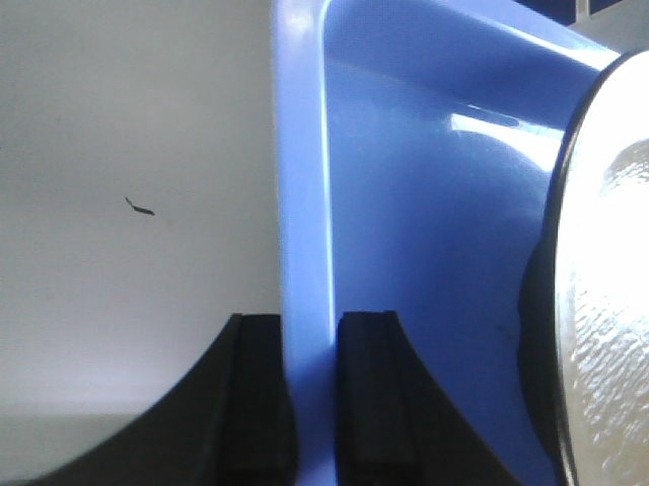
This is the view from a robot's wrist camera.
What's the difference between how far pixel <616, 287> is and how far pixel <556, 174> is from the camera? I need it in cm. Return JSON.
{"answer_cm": 4.3}
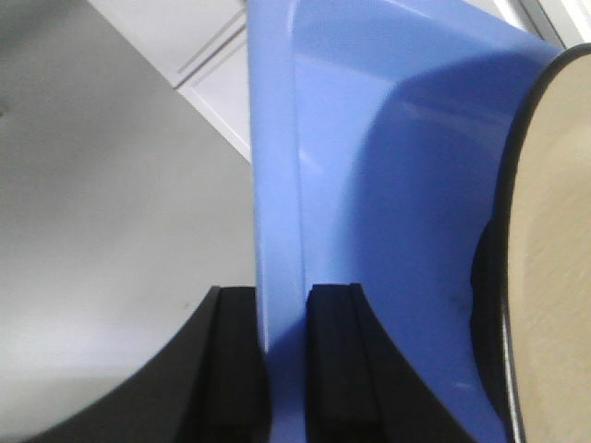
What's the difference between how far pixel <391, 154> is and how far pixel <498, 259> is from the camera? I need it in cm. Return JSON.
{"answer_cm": 7.8}
